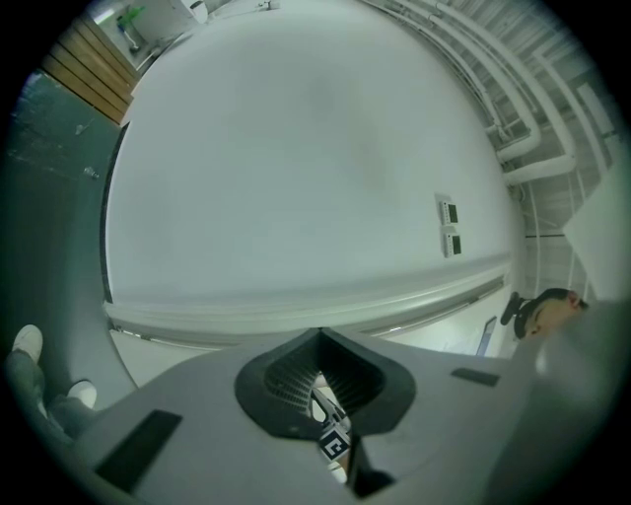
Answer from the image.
(1) Is the point at (342, 280) less than 20 cm away from where the picture was taken? Yes or no?
Solution: no
(2) Need the farther of the point at (425, 208) and the point at (196, 283) from the camera.
Solution: the point at (425, 208)
(3) Checking: how far is the point at (331, 149) from the point at (254, 234) (centimeters)?
Solution: 32.8 cm
(4) The point at (331, 149) — depth (centimeters)?
Solution: 38.1 cm
(5) How far does the point at (254, 234) lie from the point of view of this shot (centimeters)?
Solution: 36.7 cm
(6) How far does the camera sit from the point at (306, 202) (centimeters)?
Solution: 37.7 cm
(7) Give me the range from the camera to the point at (414, 216). I need it in centimeters.
Solution: 40.7 cm
